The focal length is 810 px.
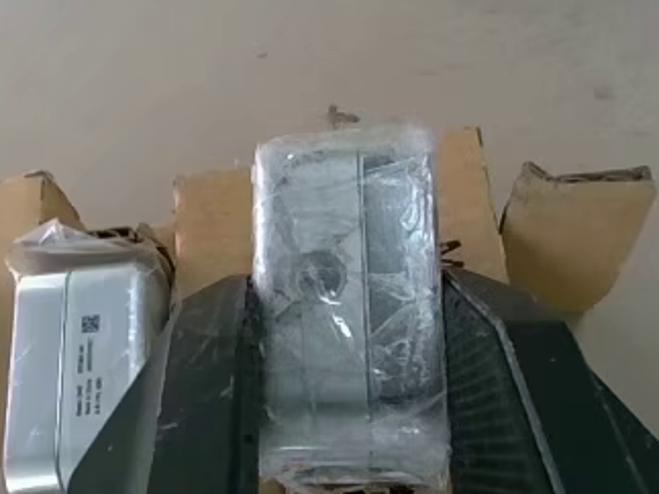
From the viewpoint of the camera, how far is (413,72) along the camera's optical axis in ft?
0.683

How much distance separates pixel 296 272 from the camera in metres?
0.093

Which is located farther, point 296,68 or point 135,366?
point 296,68

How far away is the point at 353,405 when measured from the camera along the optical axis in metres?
0.088

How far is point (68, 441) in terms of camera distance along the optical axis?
0.123 meters

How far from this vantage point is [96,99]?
8.23 inches

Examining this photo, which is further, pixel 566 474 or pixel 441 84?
pixel 441 84

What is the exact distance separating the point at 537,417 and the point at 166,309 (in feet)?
0.281

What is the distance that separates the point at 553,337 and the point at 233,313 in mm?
33

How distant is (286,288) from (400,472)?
24 mm

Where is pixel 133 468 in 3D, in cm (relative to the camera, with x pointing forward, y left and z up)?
(6.6, 1.6, -1.8)

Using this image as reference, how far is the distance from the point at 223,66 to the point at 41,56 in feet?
0.169

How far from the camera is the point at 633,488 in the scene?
0.064 metres

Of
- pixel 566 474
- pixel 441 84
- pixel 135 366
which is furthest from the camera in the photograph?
pixel 441 84

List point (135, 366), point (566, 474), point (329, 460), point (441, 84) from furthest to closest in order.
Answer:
point (441, 84) > point (135, 366) > point (329, 460) > point (566, 474)

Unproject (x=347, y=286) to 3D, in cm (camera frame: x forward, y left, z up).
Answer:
(9.2, -0.2, -0.5)

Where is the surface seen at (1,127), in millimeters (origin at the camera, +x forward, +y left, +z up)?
(207, 87, 32)

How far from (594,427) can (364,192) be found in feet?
0.128

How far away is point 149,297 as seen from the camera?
137 millimetres

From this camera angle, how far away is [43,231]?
0.142 m

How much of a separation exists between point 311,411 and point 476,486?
19 mm

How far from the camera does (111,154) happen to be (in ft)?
0.660

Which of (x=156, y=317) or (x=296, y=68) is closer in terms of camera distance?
(x=156, y=317)
